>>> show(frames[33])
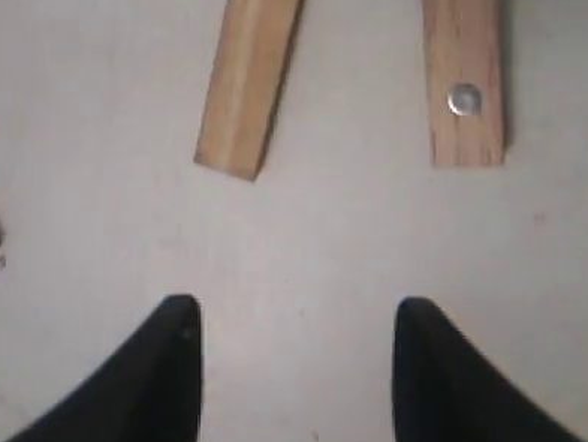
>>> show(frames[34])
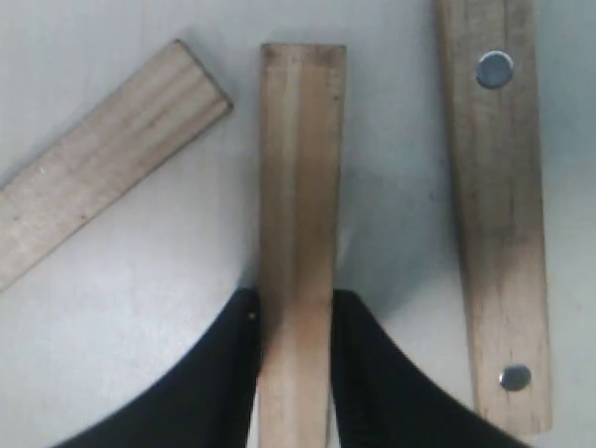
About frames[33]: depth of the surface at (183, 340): 10 centimetres
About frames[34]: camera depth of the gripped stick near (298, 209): 10 centimetres
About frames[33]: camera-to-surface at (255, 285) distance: 22 centimetres
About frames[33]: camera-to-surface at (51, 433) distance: 8 centimetres
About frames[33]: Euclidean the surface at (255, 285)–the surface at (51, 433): 15 centimetres
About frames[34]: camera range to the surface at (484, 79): 10 centimetres
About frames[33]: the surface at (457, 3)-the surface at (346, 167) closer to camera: the surface at (457, 3)
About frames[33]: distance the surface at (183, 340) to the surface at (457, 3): 11 centimetres
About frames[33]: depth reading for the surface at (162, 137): 21 centimetres
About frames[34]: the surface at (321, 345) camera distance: 9 centimetres
